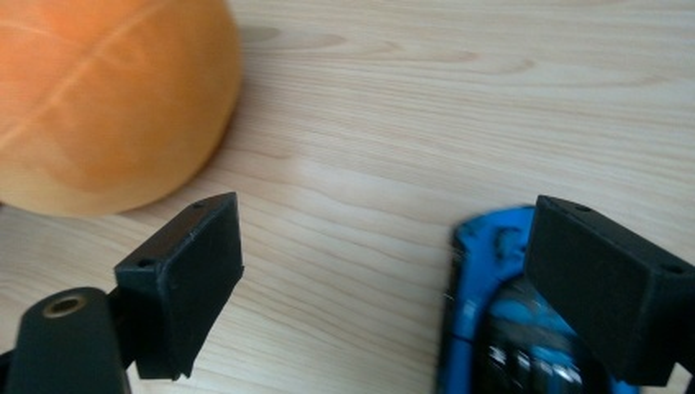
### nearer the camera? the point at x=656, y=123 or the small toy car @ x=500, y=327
the small toy car @ x=500, y=327

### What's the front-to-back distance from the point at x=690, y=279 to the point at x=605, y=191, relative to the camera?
110mm

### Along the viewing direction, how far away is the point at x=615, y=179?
171mm

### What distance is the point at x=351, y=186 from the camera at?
190mm

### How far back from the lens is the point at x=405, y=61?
222mm

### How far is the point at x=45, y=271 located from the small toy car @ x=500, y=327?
233mm

